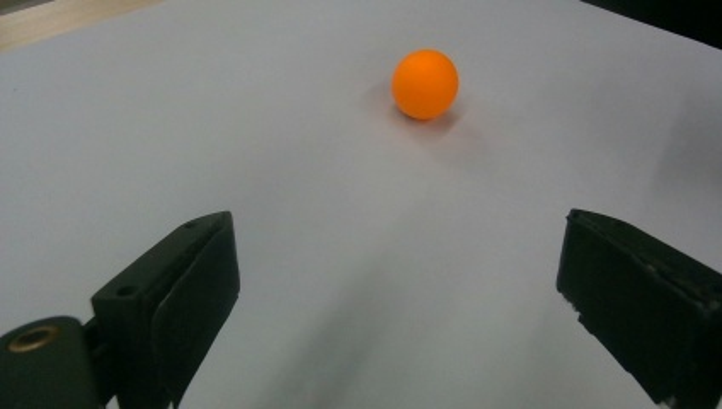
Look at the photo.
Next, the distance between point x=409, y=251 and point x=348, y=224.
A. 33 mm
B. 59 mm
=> A
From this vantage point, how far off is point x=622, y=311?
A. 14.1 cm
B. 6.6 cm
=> B
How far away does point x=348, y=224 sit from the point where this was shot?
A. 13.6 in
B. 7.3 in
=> B
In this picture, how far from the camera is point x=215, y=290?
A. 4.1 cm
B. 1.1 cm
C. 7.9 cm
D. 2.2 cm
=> C
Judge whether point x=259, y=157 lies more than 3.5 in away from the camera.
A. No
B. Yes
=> B
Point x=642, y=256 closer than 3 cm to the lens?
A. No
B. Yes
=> A
